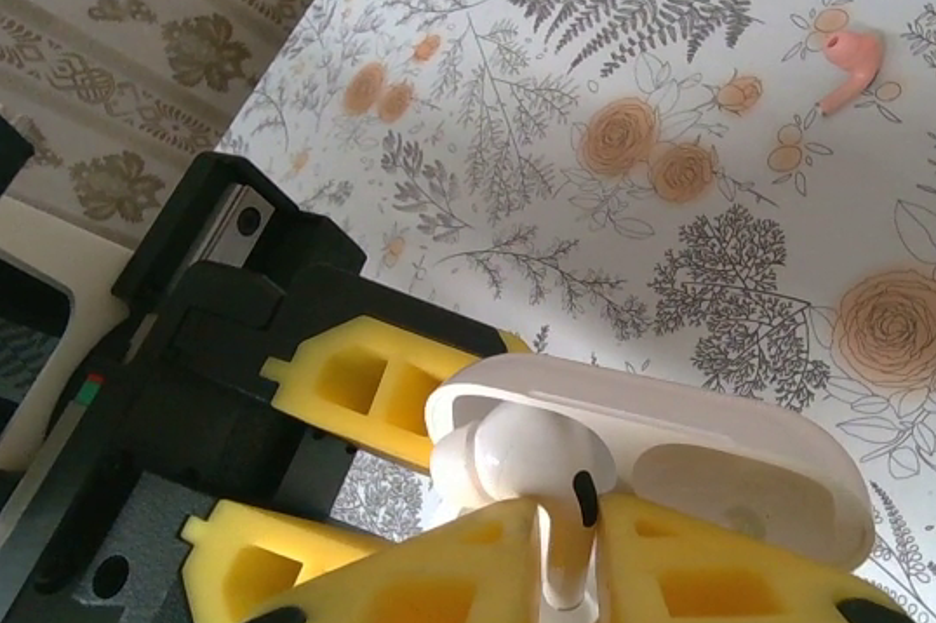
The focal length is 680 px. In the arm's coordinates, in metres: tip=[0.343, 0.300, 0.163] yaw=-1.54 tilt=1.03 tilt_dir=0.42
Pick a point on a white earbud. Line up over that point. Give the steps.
White earbud: at (521, 462)
Spot straight below the gripper: (568, 528)
Error right in the picture ~ -0.002 m
Error up in the picture ~ 0.008 m
Picture right, in the arm's axes = (cos(yaw), sin(yaw)) = (cos(-1.54), sin(-1.54)) = (0.031, -1.000)
Picture up, in the arm's axes = (-sin(yaw), cos(yaw)) = (1.000, 0.031)
Move = error right * picture right + error up * picture up = -0.002 * (0.031, -1.000) + 0.008 * (1.000, 0.031) = (0.008, 0.002) m
Goal = tip + move = (0.343, 0.300) + (0.008, 0.002) = (0.351, 0.302) m
Length of the move = sqrt(0.008**2 + 0.002**2) = 0.008 m
Lined up already (within 0.02 m)? 0.008 < 0.02, so yes
